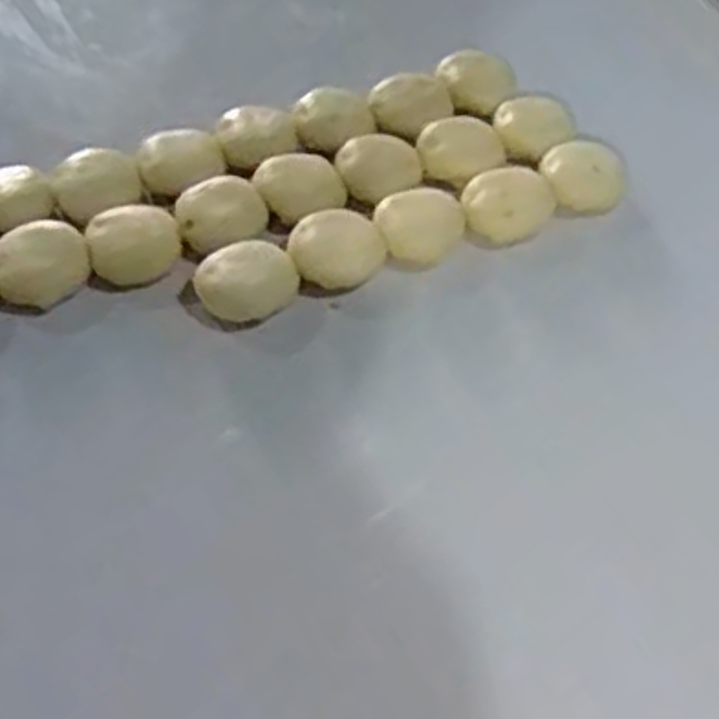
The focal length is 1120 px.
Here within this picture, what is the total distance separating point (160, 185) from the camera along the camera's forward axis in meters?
0.82

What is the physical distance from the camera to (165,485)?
74.2 centimetres

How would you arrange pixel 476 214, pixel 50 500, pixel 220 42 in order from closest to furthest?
1. pixel 50 500
2. pixel 476 214
3. pixel 220 42

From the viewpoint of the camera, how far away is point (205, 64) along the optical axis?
2.992 ft

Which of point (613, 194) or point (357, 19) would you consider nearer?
point (613, 194)

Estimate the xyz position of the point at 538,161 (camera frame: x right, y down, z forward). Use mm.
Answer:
(136, -150, 837)

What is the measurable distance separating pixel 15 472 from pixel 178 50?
0.41 meters

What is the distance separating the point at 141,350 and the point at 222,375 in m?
0.06

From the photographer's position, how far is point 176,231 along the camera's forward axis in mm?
779

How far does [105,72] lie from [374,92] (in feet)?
0.79

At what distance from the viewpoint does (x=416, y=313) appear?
0.78 m

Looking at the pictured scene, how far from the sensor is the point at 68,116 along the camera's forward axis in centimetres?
88.4

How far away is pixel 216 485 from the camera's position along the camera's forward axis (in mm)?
744

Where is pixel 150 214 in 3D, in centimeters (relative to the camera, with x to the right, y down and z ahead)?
(-14.6, -10.2, 78.5)

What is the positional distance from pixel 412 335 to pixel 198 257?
0.520 ft

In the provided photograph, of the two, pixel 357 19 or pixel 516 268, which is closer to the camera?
pixel 516 268

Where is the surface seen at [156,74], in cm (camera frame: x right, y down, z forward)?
(-17.1, -23.9, 92.8)

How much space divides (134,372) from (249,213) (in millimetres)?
138

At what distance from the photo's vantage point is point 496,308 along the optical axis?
778mm

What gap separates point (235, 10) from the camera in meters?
0.95

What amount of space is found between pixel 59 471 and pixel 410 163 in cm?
32.7

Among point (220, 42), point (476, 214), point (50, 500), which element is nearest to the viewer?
point (50, 500)

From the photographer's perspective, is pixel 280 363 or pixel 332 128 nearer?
pixel 280 363
